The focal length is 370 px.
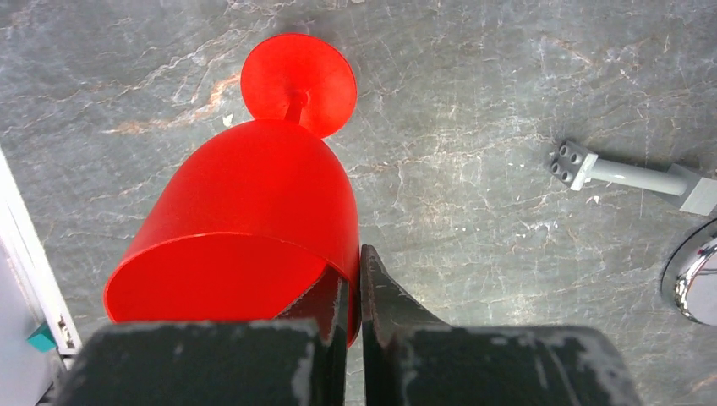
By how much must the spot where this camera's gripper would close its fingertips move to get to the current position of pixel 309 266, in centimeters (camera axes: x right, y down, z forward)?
(-2.2, 0.9, 1.1)

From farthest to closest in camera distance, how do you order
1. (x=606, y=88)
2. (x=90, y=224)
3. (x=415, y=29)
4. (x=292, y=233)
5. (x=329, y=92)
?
(x=90, y=224)
(x=606, y=88)
(x=415, y=29)
(x=329, y=92)
(x=292, y=233)

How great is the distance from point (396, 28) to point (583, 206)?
0.775 ft

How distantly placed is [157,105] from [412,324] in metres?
0.288

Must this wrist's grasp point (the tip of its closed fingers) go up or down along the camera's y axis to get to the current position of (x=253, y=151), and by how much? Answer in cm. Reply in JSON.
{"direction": "up", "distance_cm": 3.6}

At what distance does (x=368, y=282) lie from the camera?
100 mm

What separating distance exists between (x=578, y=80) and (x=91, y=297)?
0.494 meters

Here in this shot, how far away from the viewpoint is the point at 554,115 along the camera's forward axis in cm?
29.7

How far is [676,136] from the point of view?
30.9 cm

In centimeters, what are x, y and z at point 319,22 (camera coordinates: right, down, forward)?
(-3.2, -12.9, 25.9)

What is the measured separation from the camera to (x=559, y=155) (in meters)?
0.312

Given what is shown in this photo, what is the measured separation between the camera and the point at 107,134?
0.291m

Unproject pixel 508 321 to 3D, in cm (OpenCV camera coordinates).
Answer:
(16.2, 13.2, 40.8)

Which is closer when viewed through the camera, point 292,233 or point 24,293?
point 292,233

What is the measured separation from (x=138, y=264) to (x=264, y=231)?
5.8 centimetres

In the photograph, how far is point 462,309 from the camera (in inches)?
15.59

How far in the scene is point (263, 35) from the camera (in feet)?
0.858

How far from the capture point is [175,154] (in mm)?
301

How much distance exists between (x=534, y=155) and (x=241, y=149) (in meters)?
0.268

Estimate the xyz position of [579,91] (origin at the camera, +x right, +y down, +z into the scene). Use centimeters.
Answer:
(17.1, -8.9, 28.8)

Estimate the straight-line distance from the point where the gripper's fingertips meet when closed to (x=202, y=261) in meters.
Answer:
0.062

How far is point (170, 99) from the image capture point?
0.918 ft

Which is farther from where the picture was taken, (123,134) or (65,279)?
(65,279)

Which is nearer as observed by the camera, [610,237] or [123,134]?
[123,134]

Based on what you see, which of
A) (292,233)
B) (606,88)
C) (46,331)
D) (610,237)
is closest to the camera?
(292,233)

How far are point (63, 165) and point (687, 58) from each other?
0.508 meters

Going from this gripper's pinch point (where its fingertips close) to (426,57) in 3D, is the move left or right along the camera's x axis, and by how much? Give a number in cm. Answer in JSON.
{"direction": "right", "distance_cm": 4.9}
